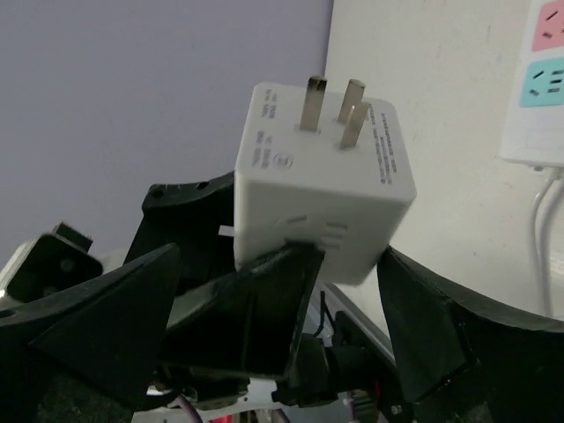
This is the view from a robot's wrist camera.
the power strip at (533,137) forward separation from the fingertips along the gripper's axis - 5 inches.
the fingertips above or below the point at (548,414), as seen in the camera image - Above.
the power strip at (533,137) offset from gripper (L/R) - Right 8 inches.
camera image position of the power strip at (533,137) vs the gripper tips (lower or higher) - Higher.
